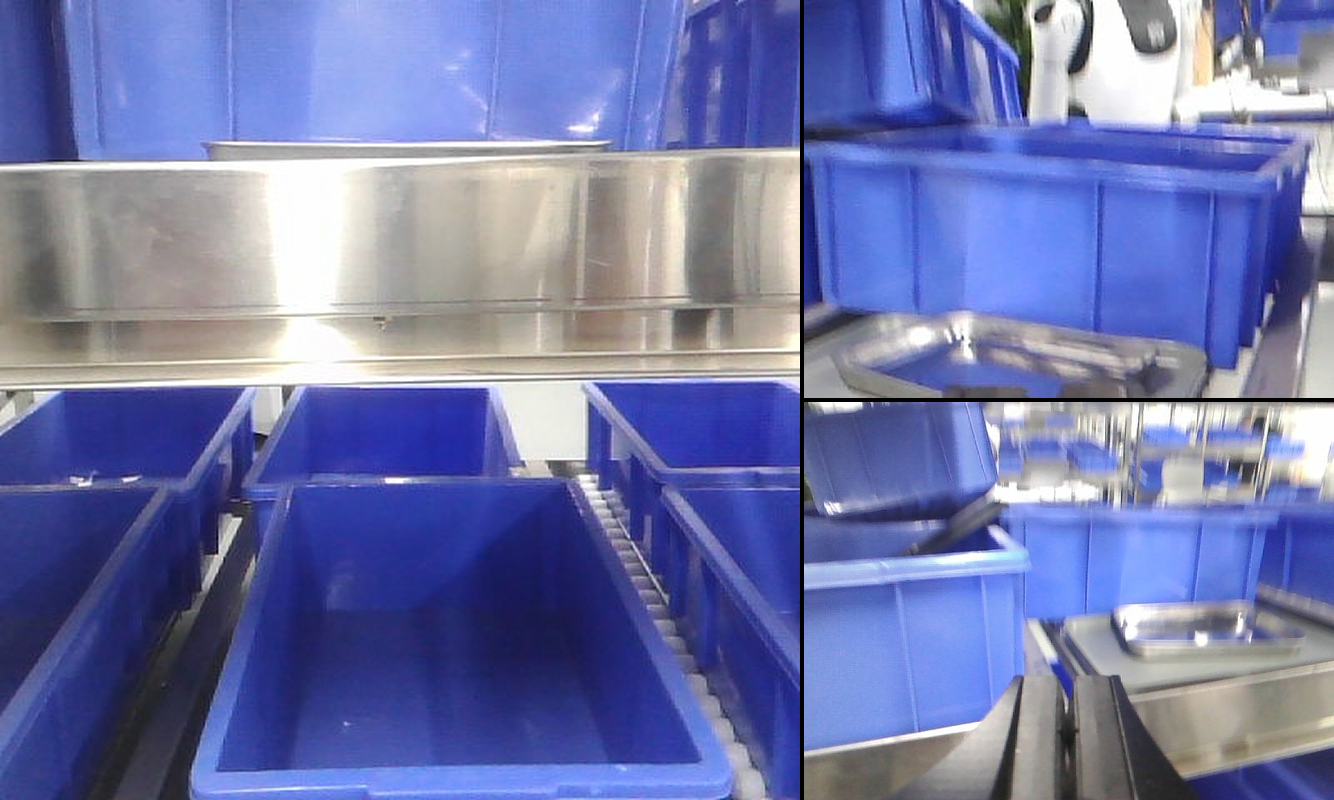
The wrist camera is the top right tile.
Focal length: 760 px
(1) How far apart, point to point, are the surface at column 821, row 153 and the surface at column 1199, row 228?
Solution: 16.2 inches.
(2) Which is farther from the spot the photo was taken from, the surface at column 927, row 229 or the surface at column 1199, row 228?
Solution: The surface at column 927, row 229.
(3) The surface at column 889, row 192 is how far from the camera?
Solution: 30.0 inches.
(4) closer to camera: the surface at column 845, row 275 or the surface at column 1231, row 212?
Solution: The surface at column 1231, row 212.
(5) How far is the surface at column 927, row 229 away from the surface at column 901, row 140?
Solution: 8.4 inches.
